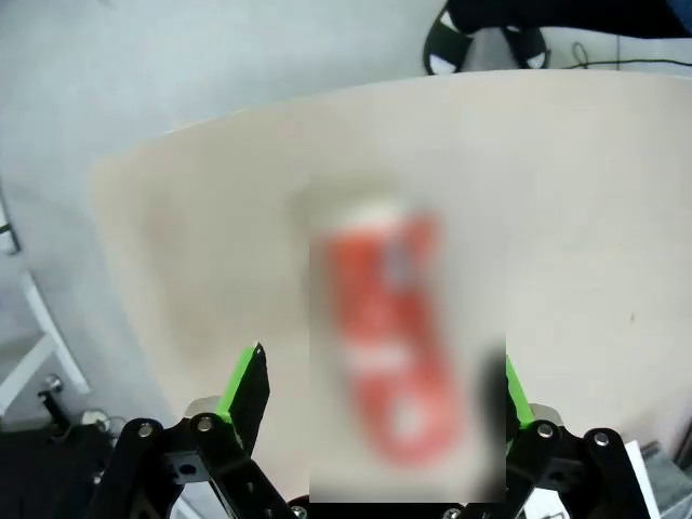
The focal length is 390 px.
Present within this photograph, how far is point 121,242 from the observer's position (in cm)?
17.8

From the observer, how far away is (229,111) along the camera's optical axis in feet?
3.245

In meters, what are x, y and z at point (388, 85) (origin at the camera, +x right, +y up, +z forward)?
(0.019, 0.082, 0.165)

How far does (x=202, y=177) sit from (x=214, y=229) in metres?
0.026

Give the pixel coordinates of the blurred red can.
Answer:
(384, 346)

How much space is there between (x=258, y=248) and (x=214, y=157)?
4.8cm

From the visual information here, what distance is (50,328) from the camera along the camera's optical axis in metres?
1.118

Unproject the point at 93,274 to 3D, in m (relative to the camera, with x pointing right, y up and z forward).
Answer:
(-0.821, -0.028, 1.092)

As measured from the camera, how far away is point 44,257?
105.2cm

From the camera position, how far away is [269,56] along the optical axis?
94.9 cm

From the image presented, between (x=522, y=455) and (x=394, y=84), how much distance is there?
0.155m

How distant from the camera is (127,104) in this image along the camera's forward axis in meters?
0.941

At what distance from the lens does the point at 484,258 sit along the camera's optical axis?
200 mm

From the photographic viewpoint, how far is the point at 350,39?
95.5cm

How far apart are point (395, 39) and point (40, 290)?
55.76 inches

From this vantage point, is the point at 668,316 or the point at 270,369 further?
the point at 668,316

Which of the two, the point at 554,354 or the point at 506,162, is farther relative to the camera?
the point at 554,354

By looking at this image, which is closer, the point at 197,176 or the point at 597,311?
the point at 197,176
